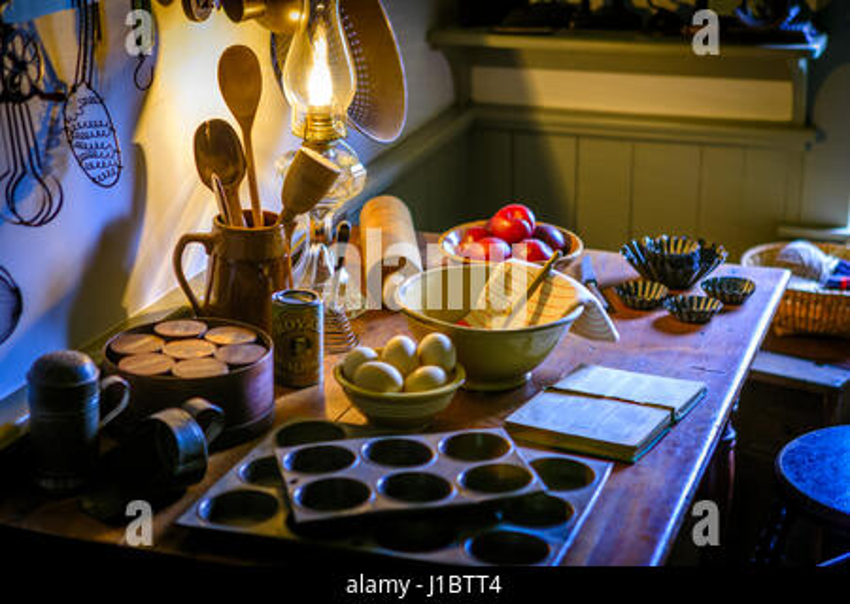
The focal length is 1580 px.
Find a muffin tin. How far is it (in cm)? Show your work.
Location: (420, 523)
Endpoints: (204, 493), (590, 508)
Apparent size = sqrt((590 - 204)**2 + (508 - 493)**2) = 386 px
True size ~ 34.1 cm
Distance = focal length * true size / apparent size = 1580 * 34.1 / 386 = 139.6 cm
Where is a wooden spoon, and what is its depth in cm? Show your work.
Location: (244, 106)
Endpoints: (237, 46), (257, 225)
Apparent size = sqrt((257 - 237)**2 + (225 - 46)**2) = 180 px
True size ~ 19.7 cm
Distance = focal length * true size / apparent size = 1580 * 19.7 / 180 = 172.9 cm
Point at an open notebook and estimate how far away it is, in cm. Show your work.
Location: (605, 412)
Endpoints: (507, 423), (701, 399)
Apparent size = sqrt((701 - 507)**2 + (423 - 399)**2) = 195 px
True size ~ 19.7 cm
Distance = focal length * true size / apparent size = 1580 * 19.7 / 195 = 159.6 cm
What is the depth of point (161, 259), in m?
1.80
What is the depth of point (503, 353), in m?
1.62
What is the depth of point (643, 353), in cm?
177.6
